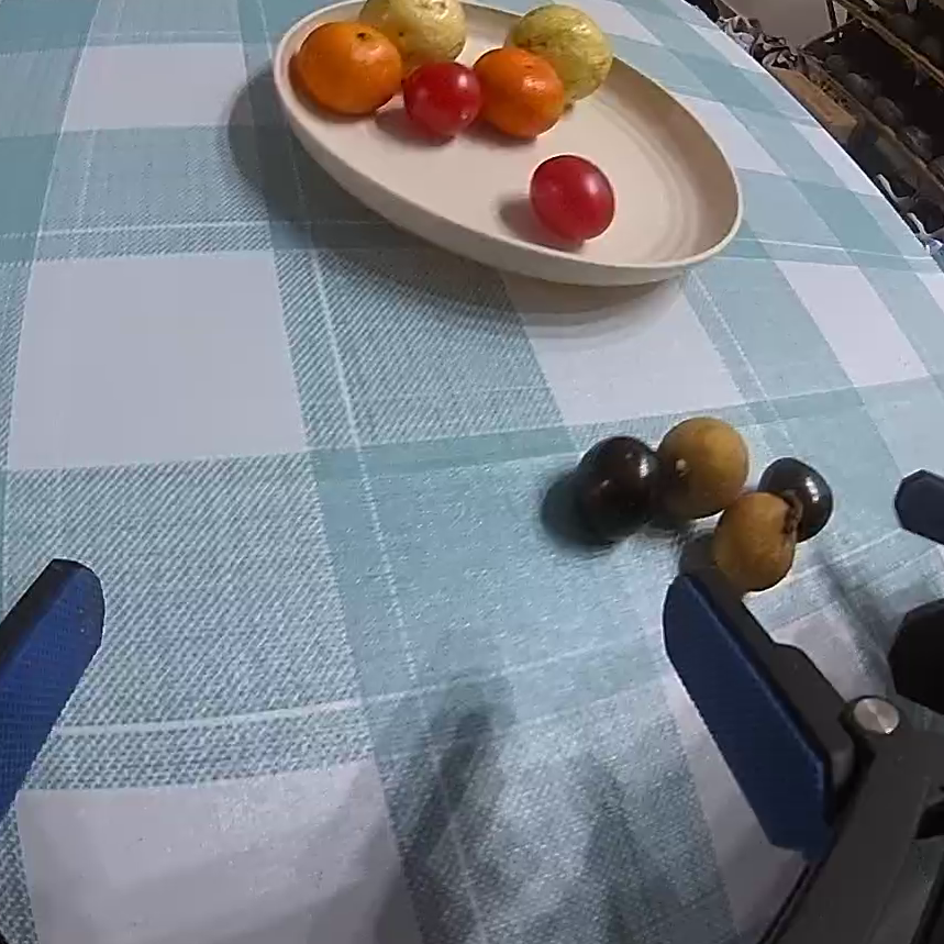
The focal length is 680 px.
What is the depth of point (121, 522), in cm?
14.6
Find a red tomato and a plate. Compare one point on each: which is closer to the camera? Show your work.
Red tomato: at (568, 191), depth ≈ 21.7 cm
Plate: at (458, 191), depth ≈ 24.0 cm
Depths: 21.7 < 24.0
Closer: red tomato
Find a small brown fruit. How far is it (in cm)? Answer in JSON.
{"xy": [758, 529], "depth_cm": 15.3}
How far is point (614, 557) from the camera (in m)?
0.165
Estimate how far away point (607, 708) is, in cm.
14.0
